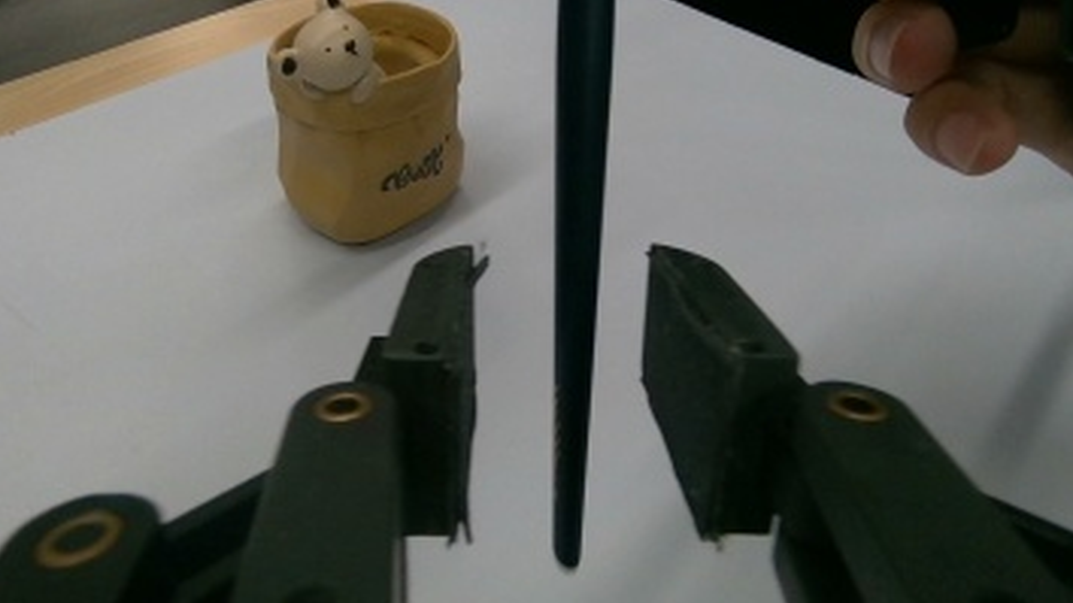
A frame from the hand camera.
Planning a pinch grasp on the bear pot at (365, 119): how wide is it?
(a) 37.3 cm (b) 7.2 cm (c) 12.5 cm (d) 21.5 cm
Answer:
(b)
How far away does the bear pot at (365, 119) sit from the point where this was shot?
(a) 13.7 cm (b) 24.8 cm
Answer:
(b)
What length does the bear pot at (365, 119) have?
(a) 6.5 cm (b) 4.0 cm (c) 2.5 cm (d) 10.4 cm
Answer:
(d)
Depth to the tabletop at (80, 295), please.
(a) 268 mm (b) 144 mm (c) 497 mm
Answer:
(a)
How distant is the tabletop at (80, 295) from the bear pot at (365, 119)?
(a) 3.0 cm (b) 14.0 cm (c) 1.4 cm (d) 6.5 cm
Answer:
(b)
